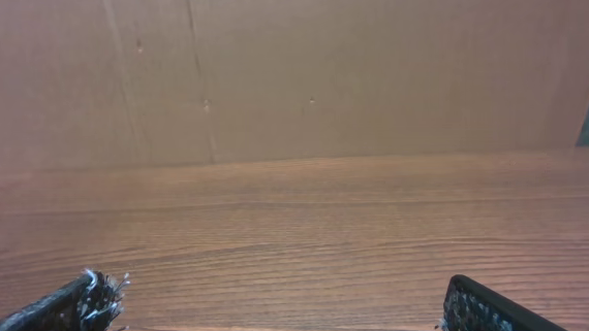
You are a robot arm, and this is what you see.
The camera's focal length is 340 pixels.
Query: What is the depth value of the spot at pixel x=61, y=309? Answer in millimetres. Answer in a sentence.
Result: The distance from the camera to the spot at pixel x=61, y=309 is 69 mm.
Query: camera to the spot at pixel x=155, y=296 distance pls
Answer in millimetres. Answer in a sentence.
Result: The distance between the lens and the spot at pixel x=155, y=296 is 341 mm.
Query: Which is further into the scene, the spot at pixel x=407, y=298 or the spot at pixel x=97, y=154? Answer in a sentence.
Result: When the spot at pixel x=407, y=298 and the spot at pixel x=97, y=154 are compared by camera distance, the farther is the spot at pixel x=97, y=154.
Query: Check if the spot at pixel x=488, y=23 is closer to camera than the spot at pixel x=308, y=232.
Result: no
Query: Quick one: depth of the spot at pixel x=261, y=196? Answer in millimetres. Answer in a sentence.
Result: The distance from the camera to the spot at pixel x=261, y=196 comes out to 521 mm.
